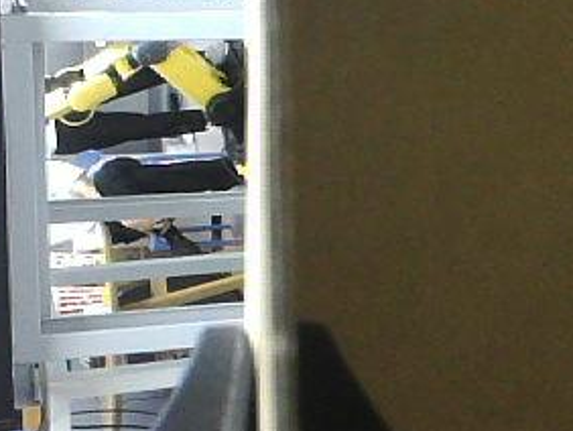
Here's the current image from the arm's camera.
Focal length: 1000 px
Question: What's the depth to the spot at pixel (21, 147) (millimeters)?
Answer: ~1176mm

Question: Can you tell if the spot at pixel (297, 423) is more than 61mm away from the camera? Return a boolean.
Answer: true

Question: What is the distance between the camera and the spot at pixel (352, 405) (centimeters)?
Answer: ~9.7cm

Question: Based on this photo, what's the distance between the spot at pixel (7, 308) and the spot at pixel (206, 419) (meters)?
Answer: ~1.177m

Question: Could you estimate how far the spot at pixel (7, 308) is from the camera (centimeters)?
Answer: ~122.0cm

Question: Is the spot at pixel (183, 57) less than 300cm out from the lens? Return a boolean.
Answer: true

